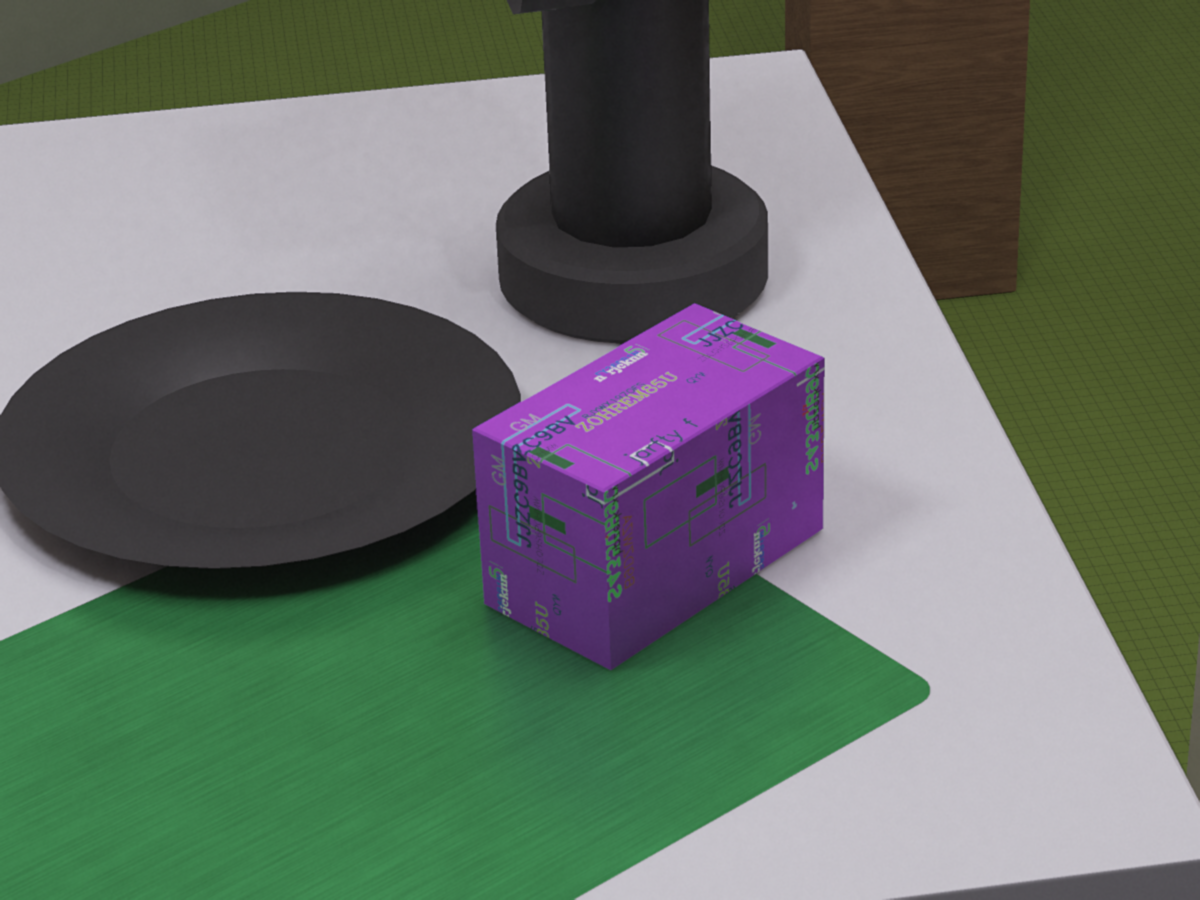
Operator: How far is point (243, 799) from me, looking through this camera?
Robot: approximately 96.3 centimeters
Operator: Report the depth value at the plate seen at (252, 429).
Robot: approximately 115.9 centimeters
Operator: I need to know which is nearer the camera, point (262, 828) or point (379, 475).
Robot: point (262, 828)
